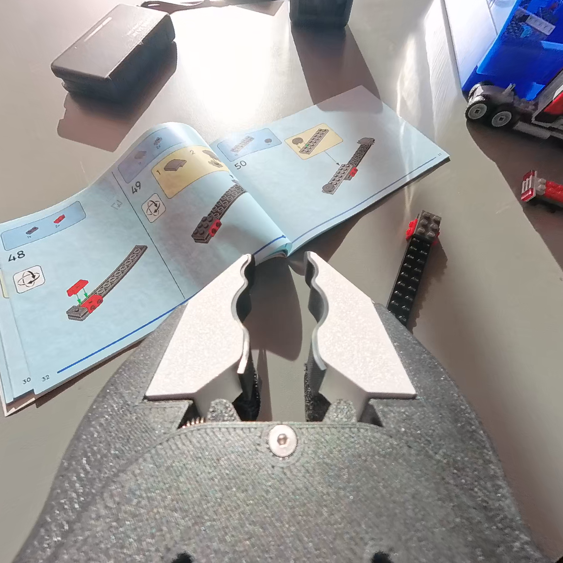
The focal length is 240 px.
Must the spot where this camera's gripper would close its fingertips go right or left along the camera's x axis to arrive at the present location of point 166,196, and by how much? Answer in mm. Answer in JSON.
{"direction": "left", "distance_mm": 81}

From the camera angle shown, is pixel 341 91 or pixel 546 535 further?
pixel 341 91

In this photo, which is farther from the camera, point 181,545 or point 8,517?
point 8,517

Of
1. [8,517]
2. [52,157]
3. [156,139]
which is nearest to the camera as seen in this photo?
[8,517]

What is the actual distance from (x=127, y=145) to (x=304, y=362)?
0.778 ft

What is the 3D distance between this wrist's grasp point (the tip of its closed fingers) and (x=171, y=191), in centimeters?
9.0

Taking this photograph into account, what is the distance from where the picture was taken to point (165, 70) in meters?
0.252

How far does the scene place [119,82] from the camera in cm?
21.7

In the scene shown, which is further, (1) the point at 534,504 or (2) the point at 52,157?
(2) the point at 52,157

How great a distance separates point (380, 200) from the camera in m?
0.205

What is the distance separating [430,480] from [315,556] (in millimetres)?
25

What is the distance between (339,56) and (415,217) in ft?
0.766

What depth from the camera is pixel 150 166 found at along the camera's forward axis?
6.77 inches

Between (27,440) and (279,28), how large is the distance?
459 mm

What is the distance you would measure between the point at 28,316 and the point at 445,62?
19.09 inches

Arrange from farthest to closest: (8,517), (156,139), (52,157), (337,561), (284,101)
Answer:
(284,101), (52,157), (156,139), (8,517), (337,561)

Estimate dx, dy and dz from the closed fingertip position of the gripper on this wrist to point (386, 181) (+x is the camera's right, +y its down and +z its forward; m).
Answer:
(0.094, -0.074, 0.059)

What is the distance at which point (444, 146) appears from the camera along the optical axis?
0.768 ft

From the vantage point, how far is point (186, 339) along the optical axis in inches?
3.11

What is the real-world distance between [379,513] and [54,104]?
1.182 ft

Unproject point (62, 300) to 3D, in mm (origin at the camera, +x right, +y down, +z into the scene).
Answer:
(-144, 13, 155)

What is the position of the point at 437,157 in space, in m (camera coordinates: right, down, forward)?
(0.150, -0.118, 0.226)

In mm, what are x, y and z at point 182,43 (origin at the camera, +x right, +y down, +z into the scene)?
(-114, -274, 272)

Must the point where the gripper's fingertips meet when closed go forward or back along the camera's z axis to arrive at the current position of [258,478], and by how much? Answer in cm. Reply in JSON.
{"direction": "back", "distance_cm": 10.7}

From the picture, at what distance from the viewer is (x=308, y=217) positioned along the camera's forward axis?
19.0cm

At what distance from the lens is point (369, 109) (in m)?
0.249

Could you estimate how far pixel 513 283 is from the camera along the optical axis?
0.596 feet
